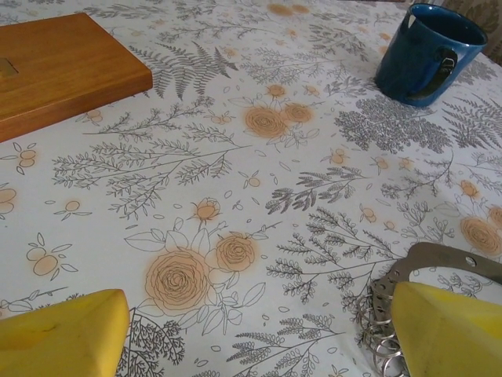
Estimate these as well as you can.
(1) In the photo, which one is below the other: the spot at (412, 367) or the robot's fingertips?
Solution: the spot at (412, 367)
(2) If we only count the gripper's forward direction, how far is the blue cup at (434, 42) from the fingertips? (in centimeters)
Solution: 27.2
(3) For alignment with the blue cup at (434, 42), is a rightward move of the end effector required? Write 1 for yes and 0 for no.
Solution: 1
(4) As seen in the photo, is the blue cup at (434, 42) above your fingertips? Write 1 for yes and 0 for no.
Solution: 1
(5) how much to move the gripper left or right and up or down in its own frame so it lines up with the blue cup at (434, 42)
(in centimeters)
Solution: 18.1 to the right / 7.1 up
